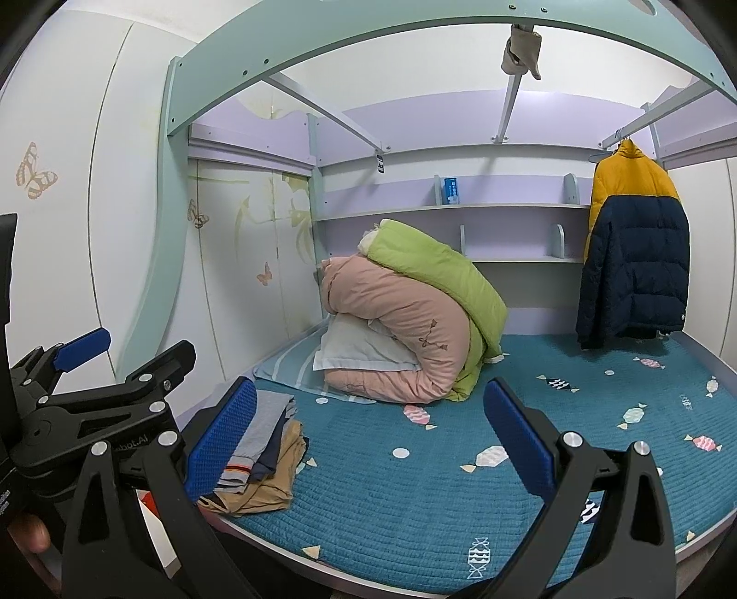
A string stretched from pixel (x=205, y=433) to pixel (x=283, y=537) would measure 526 mm.
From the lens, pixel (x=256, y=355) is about 1009 mm away.
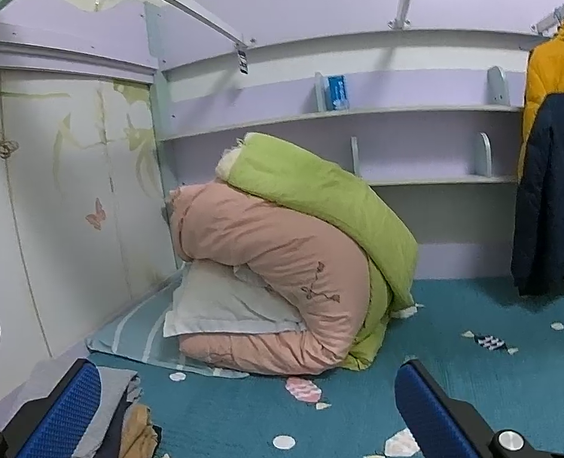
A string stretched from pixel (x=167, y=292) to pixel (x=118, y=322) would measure 212 mm.
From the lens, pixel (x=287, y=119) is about 1141 mm away.
